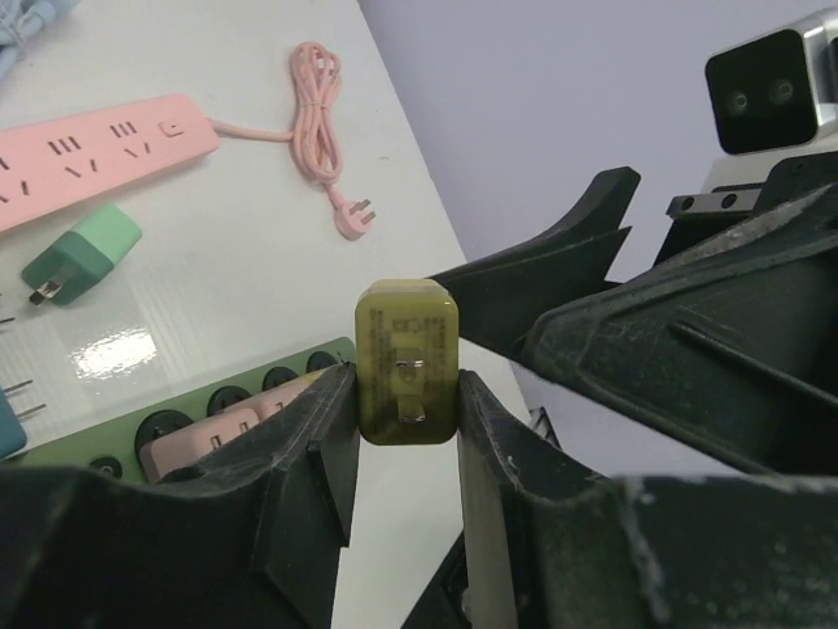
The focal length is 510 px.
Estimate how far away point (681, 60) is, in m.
0.622
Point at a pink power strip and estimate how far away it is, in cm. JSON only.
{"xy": [59, 163], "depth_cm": 26.9}
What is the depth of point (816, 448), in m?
0.121
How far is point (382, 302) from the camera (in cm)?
13.2
